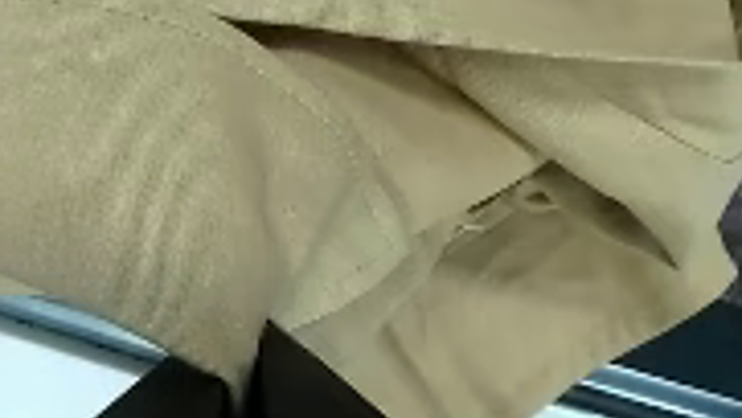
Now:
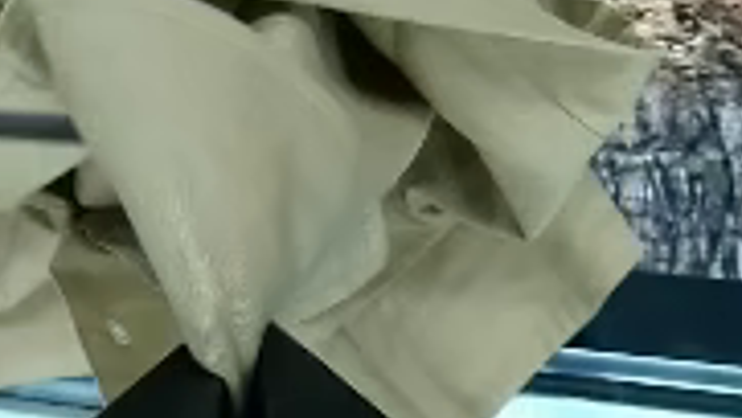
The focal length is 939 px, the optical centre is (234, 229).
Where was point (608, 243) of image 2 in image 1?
[697, 266]
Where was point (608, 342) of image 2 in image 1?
[658, 366]
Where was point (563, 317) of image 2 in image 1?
[620, 333]
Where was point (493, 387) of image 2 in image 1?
[526, 393]
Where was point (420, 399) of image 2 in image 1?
[443, 392]
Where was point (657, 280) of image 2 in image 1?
[729, 310]
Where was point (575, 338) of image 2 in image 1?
[627, 355]
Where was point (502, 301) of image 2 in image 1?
[555, 302]
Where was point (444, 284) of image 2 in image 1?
[495, 272]
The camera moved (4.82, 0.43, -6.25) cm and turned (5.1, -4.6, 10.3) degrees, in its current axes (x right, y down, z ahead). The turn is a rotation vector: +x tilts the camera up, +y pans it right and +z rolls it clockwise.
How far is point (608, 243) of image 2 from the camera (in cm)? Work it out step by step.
Match in image 1: (697, 266)
Lens distortion: small
With the camera's turn undone = (697, 266) rotated by (-5.1, 4.6, -10.3) degrees = (803, 259)
Parallax in x = 803 − 608 = 195 px
Pixels from centre = 803 − 234 = 569 px
Depth = (focal length × move right − pixels from centre × move ahead) / parallax = (939 × 4.82 − 569 × (-6.25)) / 195 = (4525.98 − (-3556.25)) / 195 = 8082.23 / 195 = 41.4 cm
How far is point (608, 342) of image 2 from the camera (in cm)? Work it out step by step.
Match in image 1: (658, 366)
Lens distortion: small
With the camera's turn undone = (658, 366) rotated by (-5.1, 4.6, -10.3) degrees = (786, 370)
Parallax in x = 786 − 608 = 178 px
Pixels from centre = 786 − 234 = 552 px
Depth = (focal length × move right − pixels from centre × move ahead) / parallax = (939 × 4.82 − 552 × (-6.25)) / 178 = (4525.98 − (-3450)) / 178 = 7975.98 / 178 = 44.8 cm
